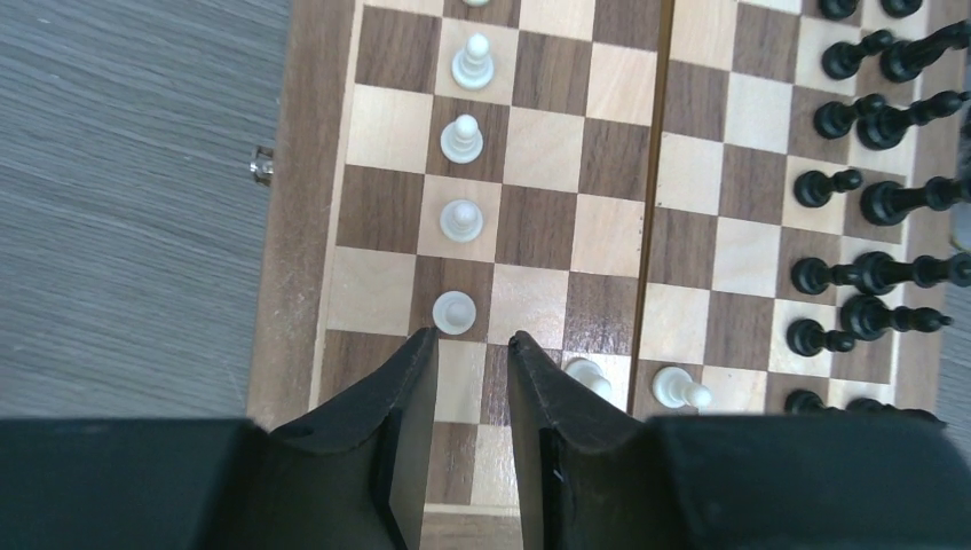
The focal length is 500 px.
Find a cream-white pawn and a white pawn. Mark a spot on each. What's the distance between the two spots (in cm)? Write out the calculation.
Cream-white pawn: at (473, 69), depth ~ 18.1 cm
White pawn: at (679, 392), depth ~ 18.6 cm
Difference across the image ~ 14.2 cm
Depth difference = 18.6 - 18.1 = 0.5 cm
Distance = sqrt(difference across the image**2 + depth difference**2) = sqrt(14.2**2 + 0.5**2) = 14.2 cm
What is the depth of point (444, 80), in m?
0.189
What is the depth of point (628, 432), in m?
0.072
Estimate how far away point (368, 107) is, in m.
0.185
